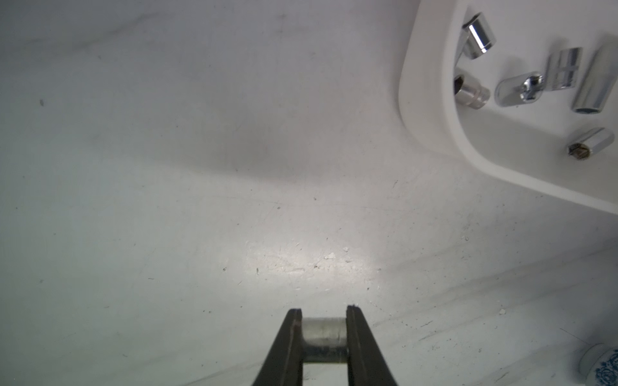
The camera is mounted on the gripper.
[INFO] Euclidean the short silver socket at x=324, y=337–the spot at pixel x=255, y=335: 0.135 m.
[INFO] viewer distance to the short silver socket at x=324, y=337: 0.080 m.
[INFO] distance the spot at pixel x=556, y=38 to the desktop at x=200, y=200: 0.291 m.
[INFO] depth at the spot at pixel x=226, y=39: 0.132 m.
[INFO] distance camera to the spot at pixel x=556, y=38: 0.166 m.
